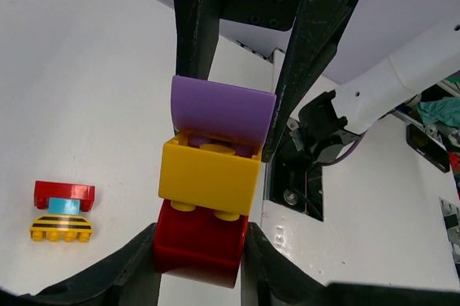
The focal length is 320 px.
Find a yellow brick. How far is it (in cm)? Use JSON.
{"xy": [215, 181], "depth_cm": 10.3}
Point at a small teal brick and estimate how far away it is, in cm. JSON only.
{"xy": [58, 205], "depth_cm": 34.7}
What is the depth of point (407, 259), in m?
0.625
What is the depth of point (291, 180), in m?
0.560
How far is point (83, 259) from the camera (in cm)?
36.6
